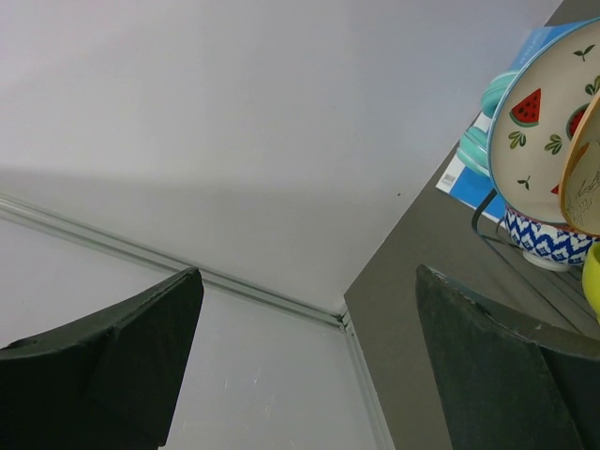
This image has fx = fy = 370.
<question>Checking: how far is the spot at (x=226, y=353) from the spot at (x=479, y=282)? [inches]</question>
<answer>17.3</answer>
<question>distance from camera to the spot at (x=226, y=353)? [inches]</question>
<answer>25.8</answer>
<question>how about the spot at (x=479, y=282), is it farther than 36 inches from the camera
Write 1 for yes and 0 for no.</question>
<answer>0</answer>
<question>At what distance from the camera does the spot at (x=161, y=82) appear? [inches]</question>
<answer>23.5</answer>
<question>For this image, determine the depth of the spot at (x=472, y=134). [inches]</question>
<answer>22.5</answer>
<question>From this vantage point, how far off is the spot at (x=185, y=128)? [inches]</question>
<answer>25.1</answer>
